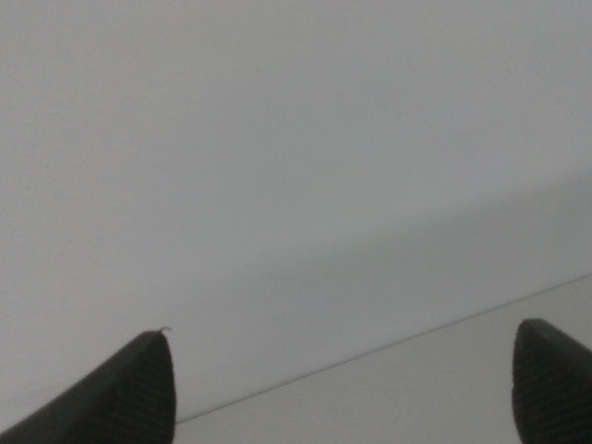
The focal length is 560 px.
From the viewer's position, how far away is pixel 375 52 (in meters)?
0.453

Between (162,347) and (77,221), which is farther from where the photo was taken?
(77,221)

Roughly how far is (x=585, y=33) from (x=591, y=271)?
344mm

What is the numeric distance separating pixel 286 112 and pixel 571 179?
34.1 centimetres

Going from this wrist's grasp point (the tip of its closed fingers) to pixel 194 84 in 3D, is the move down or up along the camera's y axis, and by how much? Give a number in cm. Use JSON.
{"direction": "up", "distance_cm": 13.3}

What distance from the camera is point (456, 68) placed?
0.483 m

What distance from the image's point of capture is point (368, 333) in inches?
25.76

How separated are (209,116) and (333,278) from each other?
22.6cm

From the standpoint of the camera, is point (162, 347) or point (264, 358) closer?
point (162, 347)

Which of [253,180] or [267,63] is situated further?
[253,180]

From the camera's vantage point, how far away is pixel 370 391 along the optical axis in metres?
0.636

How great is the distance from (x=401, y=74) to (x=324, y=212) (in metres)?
0.145

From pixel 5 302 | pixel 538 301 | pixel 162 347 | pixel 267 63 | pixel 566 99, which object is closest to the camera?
pixel 162 347

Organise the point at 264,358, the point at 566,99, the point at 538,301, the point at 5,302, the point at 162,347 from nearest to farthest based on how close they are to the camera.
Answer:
1. the point at 162,347
2. the point at 5,302
3. the point at 566,99
4. the point at 264,358
5. the point at 538,301

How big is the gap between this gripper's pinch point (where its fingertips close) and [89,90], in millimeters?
355

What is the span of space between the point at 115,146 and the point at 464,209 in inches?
13.68

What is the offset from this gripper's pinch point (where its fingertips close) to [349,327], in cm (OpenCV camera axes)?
(5.0, 9.2, 51.9)

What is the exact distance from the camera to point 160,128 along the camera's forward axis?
44.1 cm

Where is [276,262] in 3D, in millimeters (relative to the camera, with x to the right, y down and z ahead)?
(-19, 39, 550)

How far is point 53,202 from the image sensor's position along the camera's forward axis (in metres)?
0.451

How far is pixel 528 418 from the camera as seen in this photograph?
10.8 centimetres

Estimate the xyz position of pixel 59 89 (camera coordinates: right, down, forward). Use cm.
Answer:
(-16.5, -9.3, 40.6)

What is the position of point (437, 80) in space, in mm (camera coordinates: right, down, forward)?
(123, -124, 483)

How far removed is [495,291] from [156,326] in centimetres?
40.1

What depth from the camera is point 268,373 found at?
2.109ft

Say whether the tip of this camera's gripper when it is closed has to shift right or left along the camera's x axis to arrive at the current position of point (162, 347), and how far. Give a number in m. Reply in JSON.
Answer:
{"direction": "left", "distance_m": 0.038}

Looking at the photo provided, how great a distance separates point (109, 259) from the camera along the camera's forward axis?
494mm
